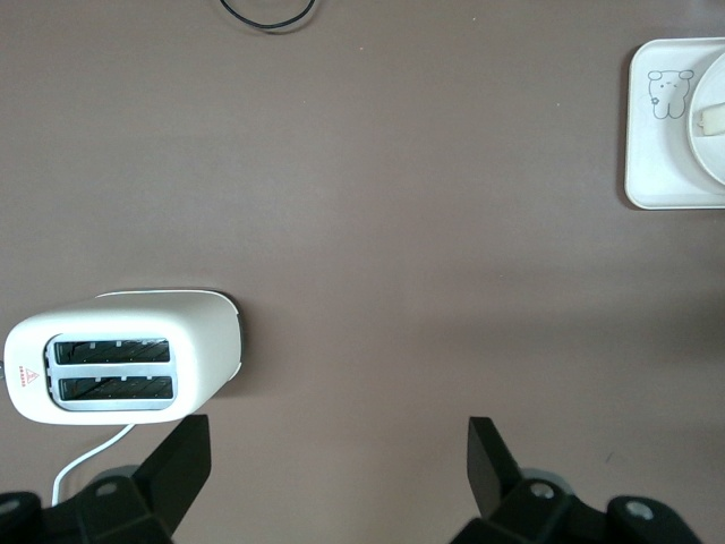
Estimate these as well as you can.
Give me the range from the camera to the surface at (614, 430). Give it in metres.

0.634 metres

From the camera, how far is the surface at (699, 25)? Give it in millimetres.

576 millimetres

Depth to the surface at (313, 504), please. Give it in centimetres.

65.2 centimetres

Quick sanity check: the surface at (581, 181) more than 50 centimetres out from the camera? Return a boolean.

True

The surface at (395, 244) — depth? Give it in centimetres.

61.1 centimetres

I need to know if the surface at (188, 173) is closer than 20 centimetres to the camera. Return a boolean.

False

